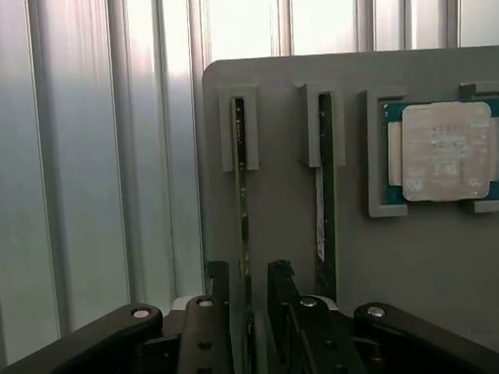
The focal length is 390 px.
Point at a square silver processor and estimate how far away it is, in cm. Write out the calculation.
Location: (446, 135)
Opposite edges: (447, 102), (447, 201)
Span in pixels = 201 - 102 = 99 px
Actual span ~ 4.4 cm
Depth = focal length * actual span / span in pixels = 390 * 4.4 / 99 = 17.3 cm
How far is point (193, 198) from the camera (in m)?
0.20
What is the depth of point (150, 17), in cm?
19.0
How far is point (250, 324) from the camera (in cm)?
17.8
